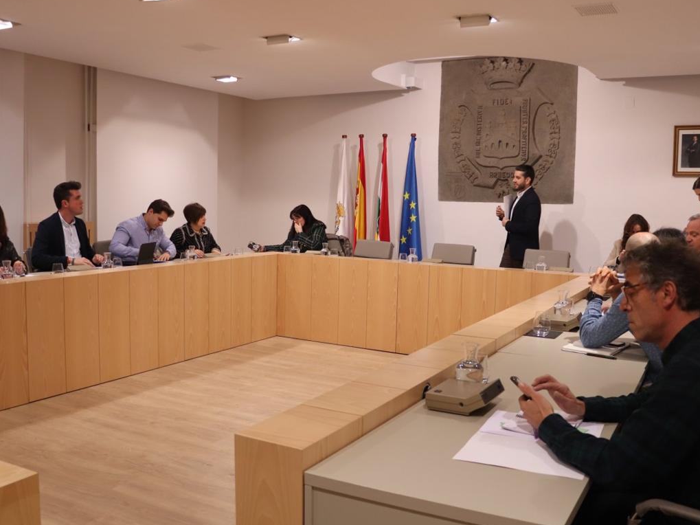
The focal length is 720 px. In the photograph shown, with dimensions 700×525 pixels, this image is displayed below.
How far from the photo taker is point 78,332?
17.0 ft

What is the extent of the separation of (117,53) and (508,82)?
483 centimetres

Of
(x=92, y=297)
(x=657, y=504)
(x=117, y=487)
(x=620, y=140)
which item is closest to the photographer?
(x=657, y=504)

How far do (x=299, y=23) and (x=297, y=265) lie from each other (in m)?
2.33

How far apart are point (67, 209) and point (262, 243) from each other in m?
5.68

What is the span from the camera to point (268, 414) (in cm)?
482

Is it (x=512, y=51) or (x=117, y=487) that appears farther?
(x=512, y=51)

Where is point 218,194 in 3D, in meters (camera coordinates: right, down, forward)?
(-2.05, -1.06, 11.11)

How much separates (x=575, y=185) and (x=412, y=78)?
2.59 meters

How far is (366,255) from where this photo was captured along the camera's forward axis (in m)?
7.21

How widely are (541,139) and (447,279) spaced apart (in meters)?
3.53

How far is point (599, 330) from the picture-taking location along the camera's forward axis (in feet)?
10.7

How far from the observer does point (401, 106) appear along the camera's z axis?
10019 mm

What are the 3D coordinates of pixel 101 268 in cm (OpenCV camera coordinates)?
(-195, 5, 561)

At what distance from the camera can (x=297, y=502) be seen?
1.82 meters

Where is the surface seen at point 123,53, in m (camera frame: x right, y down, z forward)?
(-2.35, -2.17, 7.42)

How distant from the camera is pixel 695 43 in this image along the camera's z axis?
21.2 feet

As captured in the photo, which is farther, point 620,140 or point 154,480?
point 620,140

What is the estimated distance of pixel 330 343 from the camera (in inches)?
275

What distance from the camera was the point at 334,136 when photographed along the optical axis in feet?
34.9

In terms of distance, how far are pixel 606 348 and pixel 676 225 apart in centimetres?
579

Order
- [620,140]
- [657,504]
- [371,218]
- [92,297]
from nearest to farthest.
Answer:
[657,504], [92,297], [620,140], [371,218]

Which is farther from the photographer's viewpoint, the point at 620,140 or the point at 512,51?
the point at 620,140
